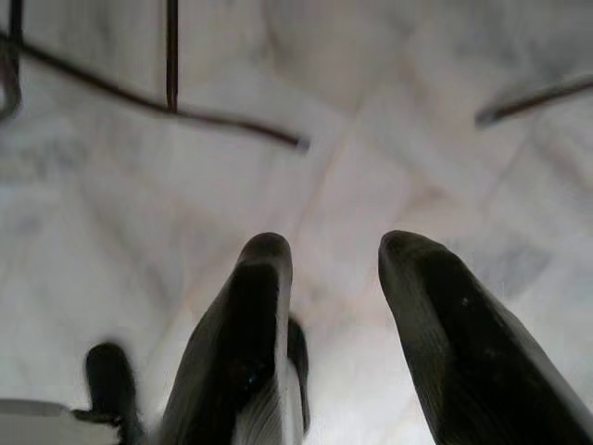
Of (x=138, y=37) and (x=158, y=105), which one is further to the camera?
(x=138, y=37)

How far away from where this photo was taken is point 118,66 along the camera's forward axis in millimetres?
806

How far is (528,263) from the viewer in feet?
2.098

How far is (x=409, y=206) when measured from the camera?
26.09 inches

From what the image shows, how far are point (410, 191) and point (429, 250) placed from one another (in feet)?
2.023

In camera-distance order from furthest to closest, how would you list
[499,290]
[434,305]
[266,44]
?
[266,44]
[499,290]
[434,305]

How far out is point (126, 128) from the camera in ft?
2.428

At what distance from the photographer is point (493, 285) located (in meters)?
0.639

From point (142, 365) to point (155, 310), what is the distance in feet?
0.316

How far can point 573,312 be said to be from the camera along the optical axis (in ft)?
2.055

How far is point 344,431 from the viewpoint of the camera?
619 millimetres

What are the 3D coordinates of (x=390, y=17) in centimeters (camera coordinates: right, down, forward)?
(20.9, -45.6, 83.2)

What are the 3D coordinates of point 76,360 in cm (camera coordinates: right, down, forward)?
(-38.8, 24.4, 65.7)

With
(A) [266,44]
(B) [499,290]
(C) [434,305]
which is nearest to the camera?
(C) [434,305]

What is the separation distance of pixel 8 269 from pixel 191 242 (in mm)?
347

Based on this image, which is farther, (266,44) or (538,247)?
(266,44)

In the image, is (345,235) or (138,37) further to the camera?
(138,37)

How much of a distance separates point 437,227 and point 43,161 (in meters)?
0.765

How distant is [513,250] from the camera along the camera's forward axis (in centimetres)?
64.4

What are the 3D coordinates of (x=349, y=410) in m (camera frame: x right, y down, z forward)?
(0.087, 0.314, 0.622)

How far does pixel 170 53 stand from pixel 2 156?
433 mm

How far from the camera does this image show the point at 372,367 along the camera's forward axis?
0.628m

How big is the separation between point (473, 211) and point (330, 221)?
251 mm
